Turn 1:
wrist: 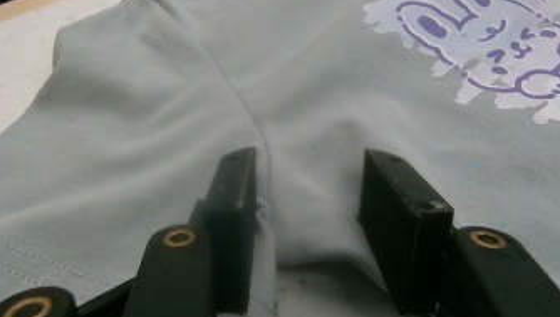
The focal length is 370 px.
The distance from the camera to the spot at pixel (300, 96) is 0.128 m.
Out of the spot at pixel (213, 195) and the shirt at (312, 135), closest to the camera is the spot at pixel (213, 195).
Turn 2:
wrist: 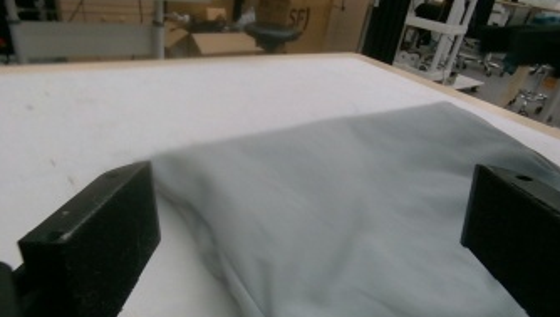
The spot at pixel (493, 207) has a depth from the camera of 0.088 m.
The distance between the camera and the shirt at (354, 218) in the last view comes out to 0.240 m.
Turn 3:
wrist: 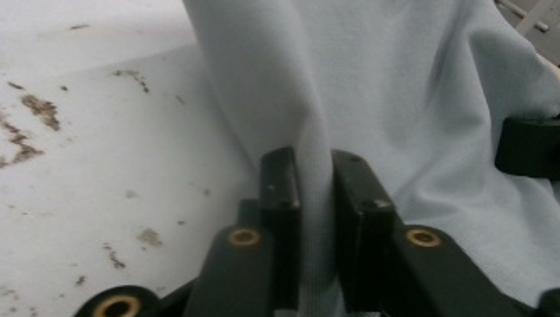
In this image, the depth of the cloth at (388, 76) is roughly 0.155 m.
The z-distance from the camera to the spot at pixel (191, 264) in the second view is 0.186 m.
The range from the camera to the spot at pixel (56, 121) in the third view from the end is 0.148 m.
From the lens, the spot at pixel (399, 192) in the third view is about 0.130 m away.
